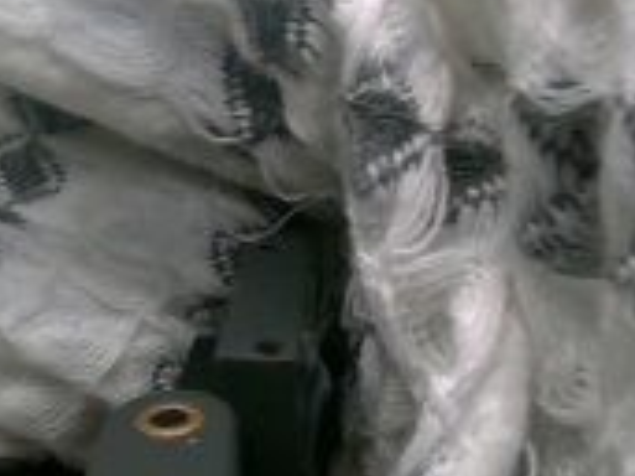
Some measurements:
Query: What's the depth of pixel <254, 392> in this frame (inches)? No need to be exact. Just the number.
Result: 3
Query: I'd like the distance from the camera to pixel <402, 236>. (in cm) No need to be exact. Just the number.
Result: 8
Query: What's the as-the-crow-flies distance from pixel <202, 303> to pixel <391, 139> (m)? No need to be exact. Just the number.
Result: 0.04
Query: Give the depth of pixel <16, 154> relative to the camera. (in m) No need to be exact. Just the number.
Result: 0.10
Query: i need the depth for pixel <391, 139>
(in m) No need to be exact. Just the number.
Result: 0.08
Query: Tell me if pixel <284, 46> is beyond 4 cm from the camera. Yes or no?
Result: yes
